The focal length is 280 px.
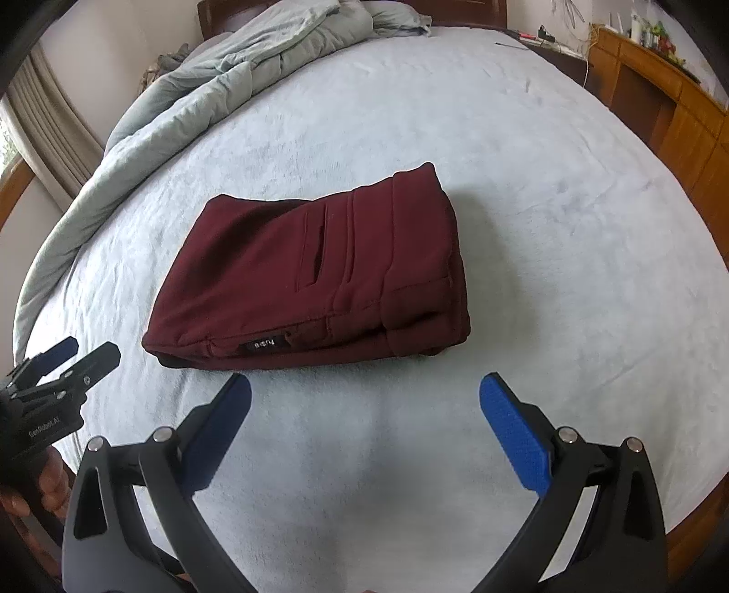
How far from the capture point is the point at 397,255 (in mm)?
180

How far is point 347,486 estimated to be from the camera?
7.23 inches

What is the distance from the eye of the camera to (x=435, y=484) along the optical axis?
0.174 metres

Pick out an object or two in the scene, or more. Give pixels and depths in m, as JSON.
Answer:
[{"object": "pale blue bed", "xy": [570, 228], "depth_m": 0.253}, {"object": "maroon pants", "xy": [315, 278], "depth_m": 0.209}]

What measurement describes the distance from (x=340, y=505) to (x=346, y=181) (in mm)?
373

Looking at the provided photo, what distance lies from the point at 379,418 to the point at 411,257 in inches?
4.90

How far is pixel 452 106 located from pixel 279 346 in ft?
1.718

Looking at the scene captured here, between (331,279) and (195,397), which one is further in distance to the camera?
(195,397)

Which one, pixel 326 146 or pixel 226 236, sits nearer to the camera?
pixel 226 236

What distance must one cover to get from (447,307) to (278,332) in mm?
111

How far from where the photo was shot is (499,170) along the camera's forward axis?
315 millimetres

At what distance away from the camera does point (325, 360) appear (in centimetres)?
19.8

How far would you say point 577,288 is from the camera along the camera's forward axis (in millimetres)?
222

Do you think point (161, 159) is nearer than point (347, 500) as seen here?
No

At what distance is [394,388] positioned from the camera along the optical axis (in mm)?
214

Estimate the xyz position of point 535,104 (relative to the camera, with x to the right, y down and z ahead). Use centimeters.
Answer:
(36.4, -42.0, 40.5)

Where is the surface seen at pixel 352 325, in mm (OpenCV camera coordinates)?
(-8, 15, 171)

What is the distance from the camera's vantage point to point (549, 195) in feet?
0.914
